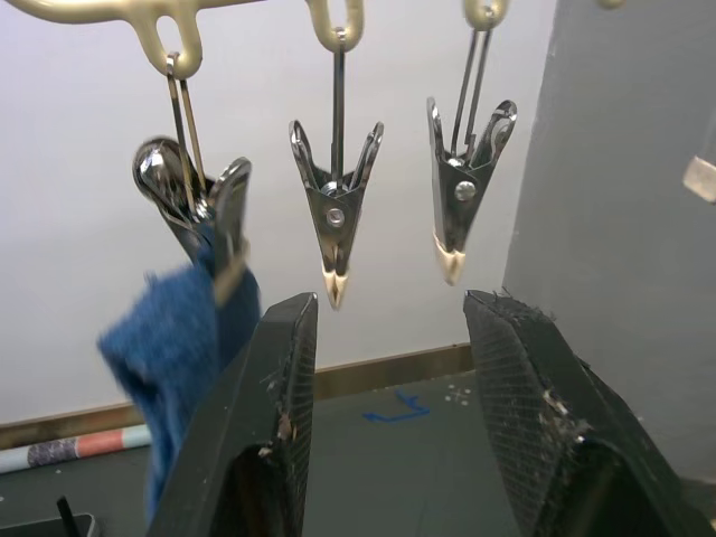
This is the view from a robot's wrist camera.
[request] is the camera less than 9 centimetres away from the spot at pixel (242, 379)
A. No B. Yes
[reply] B
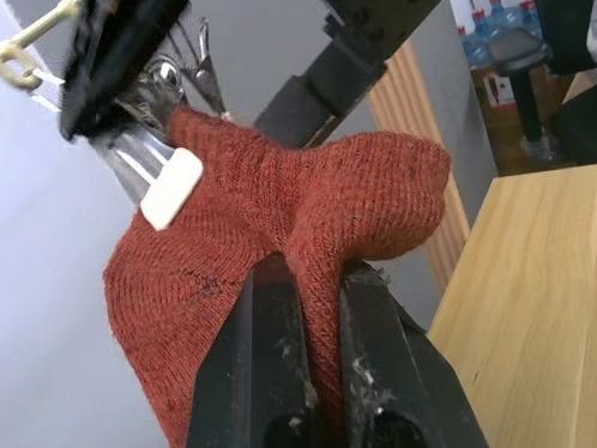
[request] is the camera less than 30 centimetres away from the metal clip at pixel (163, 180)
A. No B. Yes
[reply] B
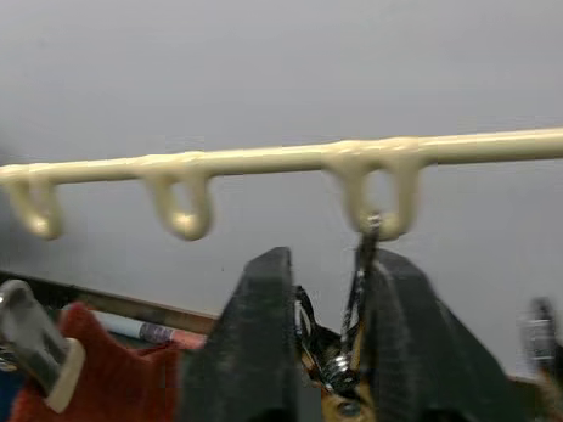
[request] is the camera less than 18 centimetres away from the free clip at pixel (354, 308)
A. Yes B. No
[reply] A
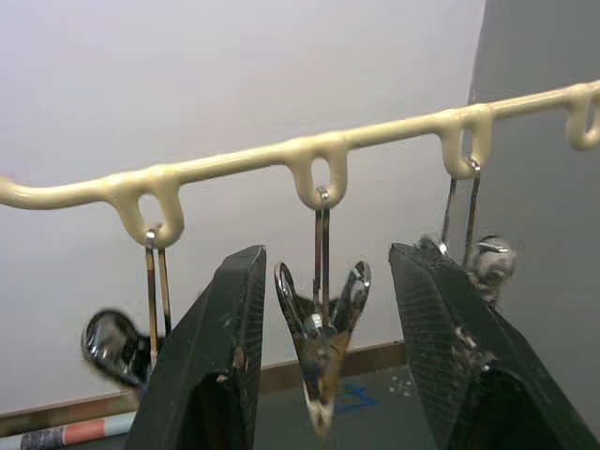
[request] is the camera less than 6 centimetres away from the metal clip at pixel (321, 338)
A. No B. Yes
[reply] A
